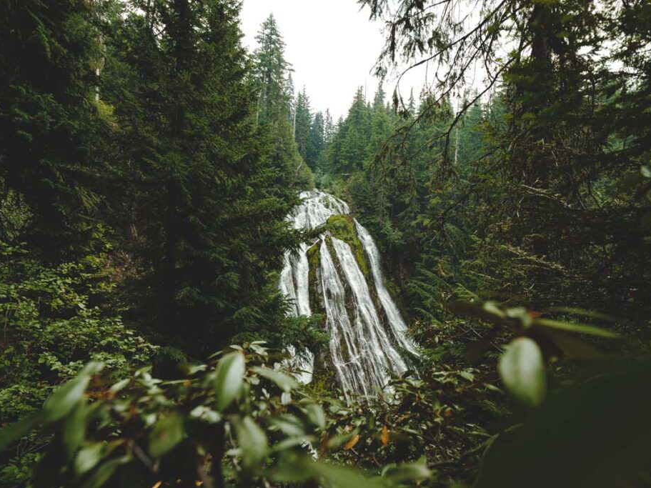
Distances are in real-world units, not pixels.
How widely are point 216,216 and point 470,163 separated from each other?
4703 mm

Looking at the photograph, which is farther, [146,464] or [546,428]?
[146,464]

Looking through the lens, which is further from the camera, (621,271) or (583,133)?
(583,133)

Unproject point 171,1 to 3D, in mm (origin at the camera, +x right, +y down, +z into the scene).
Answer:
(-2877, -4588, 5873)

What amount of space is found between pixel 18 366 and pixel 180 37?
605 cm

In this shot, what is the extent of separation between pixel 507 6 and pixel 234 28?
21.6 ft

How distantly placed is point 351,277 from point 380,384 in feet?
19.1

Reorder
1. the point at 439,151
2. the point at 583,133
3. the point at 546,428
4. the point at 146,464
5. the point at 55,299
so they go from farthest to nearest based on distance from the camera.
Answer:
the point at 55,299 > the point at 439,151 > the point at 583,133 > the point at 146,464 > the point at 546,428

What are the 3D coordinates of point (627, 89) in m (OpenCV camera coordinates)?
(1.90, -0.97, 1.80)

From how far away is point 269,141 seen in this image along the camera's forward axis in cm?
772

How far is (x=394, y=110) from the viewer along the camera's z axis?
4369 mm

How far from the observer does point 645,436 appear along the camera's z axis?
0.76 ft

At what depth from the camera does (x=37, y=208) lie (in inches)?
242

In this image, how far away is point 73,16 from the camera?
649cm

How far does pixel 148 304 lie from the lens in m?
6.17

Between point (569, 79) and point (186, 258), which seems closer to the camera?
point (569, 79)

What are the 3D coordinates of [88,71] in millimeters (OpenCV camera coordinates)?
(-5053, -3691, 6761)

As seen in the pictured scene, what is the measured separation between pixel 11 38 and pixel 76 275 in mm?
4098

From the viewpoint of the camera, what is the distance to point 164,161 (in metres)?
5.00

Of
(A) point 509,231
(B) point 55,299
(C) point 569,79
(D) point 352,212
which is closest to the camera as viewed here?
(C) point 569,79

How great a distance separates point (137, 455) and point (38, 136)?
7.77 m

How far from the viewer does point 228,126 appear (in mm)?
6632

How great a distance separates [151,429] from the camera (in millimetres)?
617
